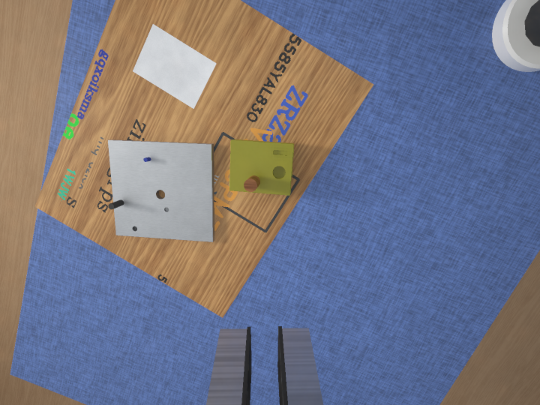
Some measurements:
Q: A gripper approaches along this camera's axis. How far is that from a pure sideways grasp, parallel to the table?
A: 76°
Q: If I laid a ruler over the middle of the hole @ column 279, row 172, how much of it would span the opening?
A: 1.6 centimeters
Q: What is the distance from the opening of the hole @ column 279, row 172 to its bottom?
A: 0.6 centimeters
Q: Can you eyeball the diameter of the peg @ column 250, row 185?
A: 1.5 centimeters
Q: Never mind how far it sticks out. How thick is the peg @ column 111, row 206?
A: 0.8 centimeters
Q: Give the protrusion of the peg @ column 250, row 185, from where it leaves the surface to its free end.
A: 2.7 centimeters
